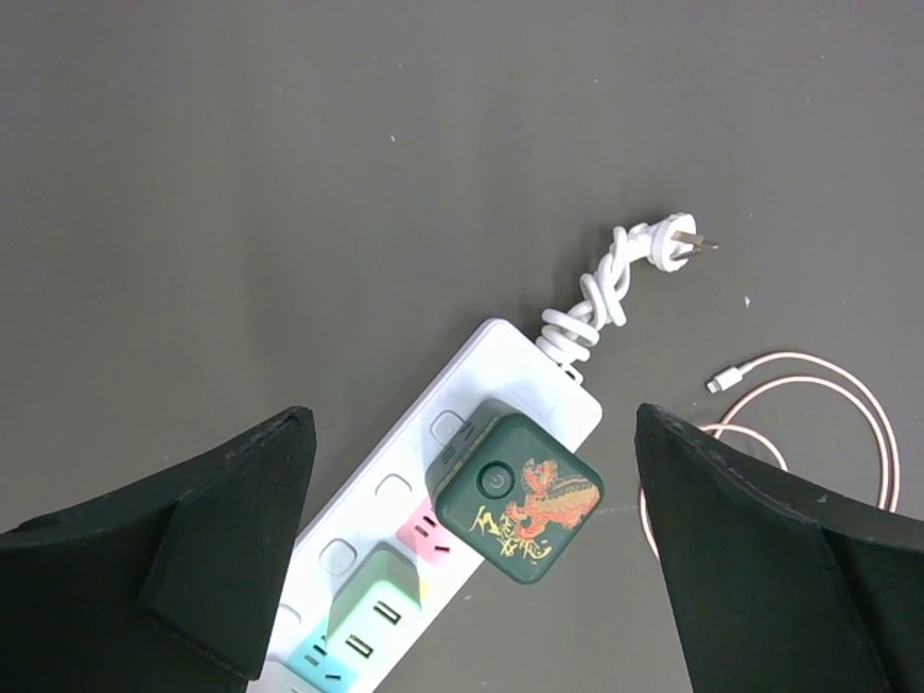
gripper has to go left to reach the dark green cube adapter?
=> no
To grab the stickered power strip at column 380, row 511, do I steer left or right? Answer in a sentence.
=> To line up with the stickered power strip at column 380, row 511, the gripper must shift left.
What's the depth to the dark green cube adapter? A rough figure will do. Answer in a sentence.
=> In camera coordinates, the dark green cube adapter has a depth of 9 in.
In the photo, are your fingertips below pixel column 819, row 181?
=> Yes.
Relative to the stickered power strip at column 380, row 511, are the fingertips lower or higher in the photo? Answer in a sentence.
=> The fingertips are higher in the photo.
